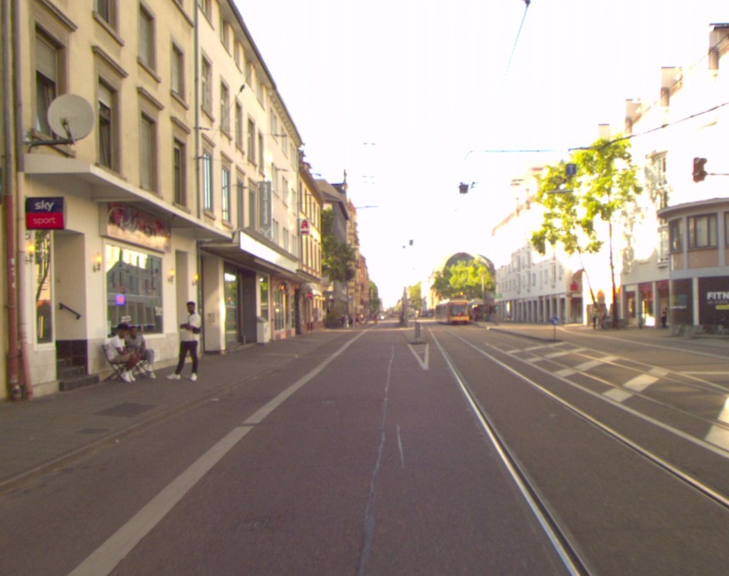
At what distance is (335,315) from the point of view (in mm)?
70782

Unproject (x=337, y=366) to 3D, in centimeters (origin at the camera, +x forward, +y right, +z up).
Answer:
(2040, -80, -255)

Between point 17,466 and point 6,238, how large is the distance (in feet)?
15.5

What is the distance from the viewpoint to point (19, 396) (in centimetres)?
1060

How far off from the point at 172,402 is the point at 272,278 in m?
21.3

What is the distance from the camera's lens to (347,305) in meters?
76.3

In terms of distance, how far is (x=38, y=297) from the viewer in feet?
37.7

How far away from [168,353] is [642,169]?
1612 inches

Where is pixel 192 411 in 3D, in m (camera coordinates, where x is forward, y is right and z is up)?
(11.69, -3.10, -2.27)

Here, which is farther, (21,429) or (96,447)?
(21,429)

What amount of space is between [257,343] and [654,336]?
1715 centimetres

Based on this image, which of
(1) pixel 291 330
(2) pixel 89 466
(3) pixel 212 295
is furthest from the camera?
(1) pixel 291 330

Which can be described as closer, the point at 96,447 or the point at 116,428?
the point at 96,447

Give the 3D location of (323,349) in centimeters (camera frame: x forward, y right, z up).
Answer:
(3015, -187, -296)

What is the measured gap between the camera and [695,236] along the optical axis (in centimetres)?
3061

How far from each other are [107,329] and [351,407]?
246 inches

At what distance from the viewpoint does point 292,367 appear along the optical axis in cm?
2084

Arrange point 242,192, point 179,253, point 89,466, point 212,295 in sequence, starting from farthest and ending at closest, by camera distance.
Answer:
1. point 242,192
2. point 212,295
3. point 179,253
4. point 89,466

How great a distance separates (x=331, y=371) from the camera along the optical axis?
18.8 metres

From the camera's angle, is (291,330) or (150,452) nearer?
(150,452)

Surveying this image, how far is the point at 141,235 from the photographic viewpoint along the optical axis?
15.9 meters

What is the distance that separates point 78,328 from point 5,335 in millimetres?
2806

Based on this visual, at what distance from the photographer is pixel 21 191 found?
11329 mm
